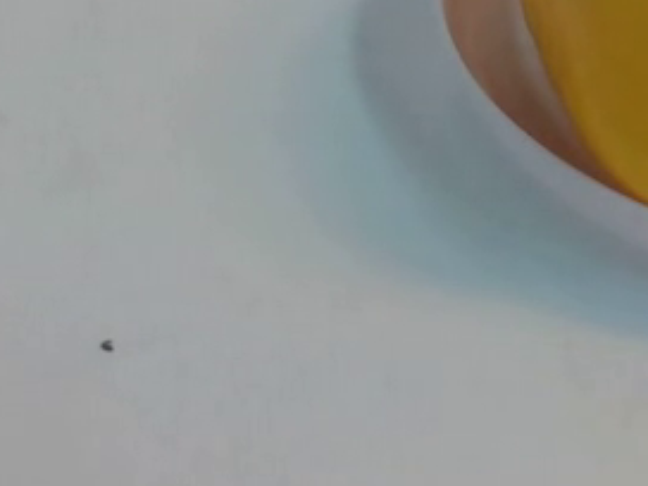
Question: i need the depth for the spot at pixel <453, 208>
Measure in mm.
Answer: 311 mm or so.

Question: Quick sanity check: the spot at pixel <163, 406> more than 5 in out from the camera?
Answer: Yes

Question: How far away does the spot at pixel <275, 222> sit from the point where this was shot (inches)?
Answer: It's 12.2 in away.

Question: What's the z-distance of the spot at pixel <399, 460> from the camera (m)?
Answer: It's 0.263 m away.

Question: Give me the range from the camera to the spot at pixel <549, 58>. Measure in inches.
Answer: Approximately 12.6 in.

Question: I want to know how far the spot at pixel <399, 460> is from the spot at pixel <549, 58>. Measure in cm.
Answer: Around 10.5 cm, point to point.

